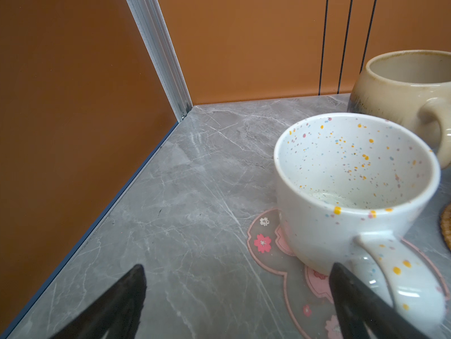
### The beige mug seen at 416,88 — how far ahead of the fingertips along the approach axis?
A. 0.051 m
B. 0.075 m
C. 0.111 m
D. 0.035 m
C

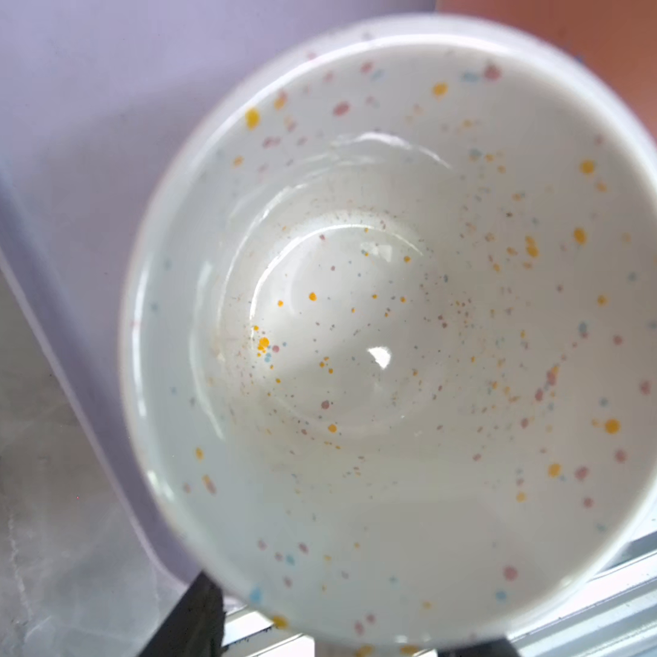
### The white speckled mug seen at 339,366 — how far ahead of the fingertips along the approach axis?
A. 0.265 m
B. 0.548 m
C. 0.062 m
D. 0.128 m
C

